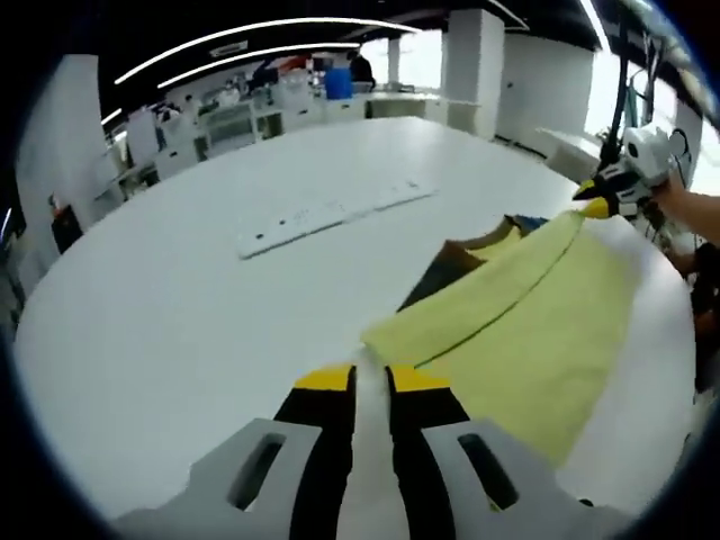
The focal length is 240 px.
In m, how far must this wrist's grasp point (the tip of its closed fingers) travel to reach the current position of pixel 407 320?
0.05

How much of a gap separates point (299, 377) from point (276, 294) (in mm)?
82

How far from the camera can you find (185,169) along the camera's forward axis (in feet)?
4.55

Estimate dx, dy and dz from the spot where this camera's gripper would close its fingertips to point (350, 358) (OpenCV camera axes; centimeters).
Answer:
(-1.1, 1.4, 3.3)

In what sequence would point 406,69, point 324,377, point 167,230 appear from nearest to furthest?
point 324,377 < point 167,230 < point 406,69

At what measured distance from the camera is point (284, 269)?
0.727 ft

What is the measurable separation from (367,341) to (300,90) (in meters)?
2.17

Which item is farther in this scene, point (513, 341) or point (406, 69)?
point (406, 69)

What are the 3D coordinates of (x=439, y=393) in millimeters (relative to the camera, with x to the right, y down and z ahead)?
(27, 49, 81)

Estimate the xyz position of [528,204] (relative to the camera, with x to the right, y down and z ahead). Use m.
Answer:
(0.255, -0.100, 0.315)

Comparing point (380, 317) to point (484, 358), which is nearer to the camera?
point (484, 358)

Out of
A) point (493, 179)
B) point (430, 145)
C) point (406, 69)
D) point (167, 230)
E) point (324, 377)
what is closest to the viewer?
point (324, 377)

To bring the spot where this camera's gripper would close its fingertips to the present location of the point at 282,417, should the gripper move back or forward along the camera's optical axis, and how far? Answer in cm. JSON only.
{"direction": "back", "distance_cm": 5.7}

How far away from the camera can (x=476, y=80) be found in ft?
8.56

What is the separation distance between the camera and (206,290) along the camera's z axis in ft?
0.66

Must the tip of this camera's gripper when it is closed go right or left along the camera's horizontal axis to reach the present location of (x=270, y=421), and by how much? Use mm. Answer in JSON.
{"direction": "left", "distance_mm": 31}

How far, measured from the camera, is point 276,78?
12.832 feet

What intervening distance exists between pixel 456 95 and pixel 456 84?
0.19m

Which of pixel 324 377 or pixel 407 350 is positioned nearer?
pixel 324 377

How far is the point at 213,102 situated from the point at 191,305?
5.99m

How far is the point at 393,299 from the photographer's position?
194 millimetres

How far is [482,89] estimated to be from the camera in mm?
2701

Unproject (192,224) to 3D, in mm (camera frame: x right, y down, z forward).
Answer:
(-280, -66, 298)

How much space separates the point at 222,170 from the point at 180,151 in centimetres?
159.7

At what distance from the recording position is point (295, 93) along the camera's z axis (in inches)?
61.68

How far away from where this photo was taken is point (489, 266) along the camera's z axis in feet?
0.65

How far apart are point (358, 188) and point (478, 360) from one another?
28.0 cm
